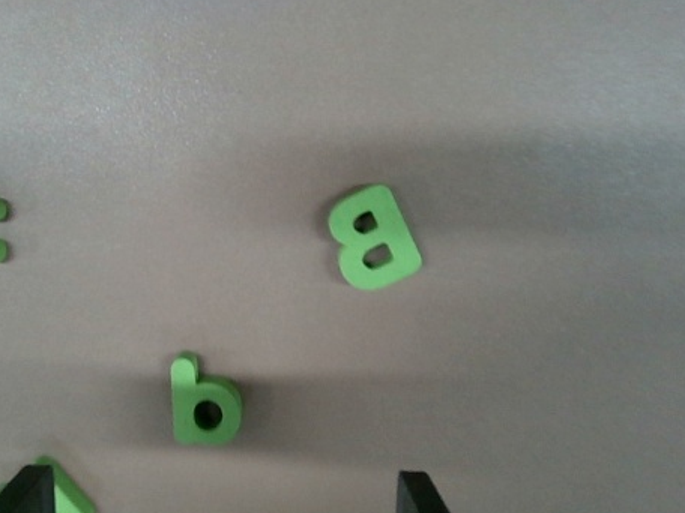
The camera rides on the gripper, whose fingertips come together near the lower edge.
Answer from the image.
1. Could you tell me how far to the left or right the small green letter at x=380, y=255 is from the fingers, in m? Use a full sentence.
The side-to-side move that centers the gripper on the small green letter at x=380, y=255 is 0.049 m to the right.
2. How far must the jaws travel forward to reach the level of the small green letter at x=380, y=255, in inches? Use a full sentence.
The remaining forward travel before the fingers are even with the small green letter at x=380, y=255 is 1.4 in.
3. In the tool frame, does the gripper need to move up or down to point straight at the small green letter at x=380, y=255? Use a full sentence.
For pointing at the small green letter at x=380, y=255, the required vertical shift in the gripper's own frame is up.
